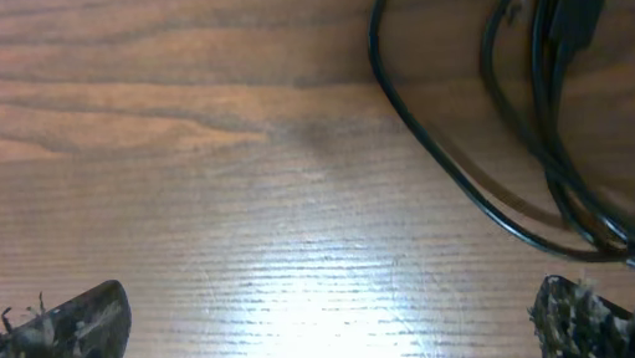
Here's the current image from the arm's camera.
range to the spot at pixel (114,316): 3.5 inches
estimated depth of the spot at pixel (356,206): 6.7 inches
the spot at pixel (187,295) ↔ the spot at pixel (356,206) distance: 3.6 inches
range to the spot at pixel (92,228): 7.8 inches
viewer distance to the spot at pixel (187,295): 7.5 inches
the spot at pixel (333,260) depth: 6.8 inches
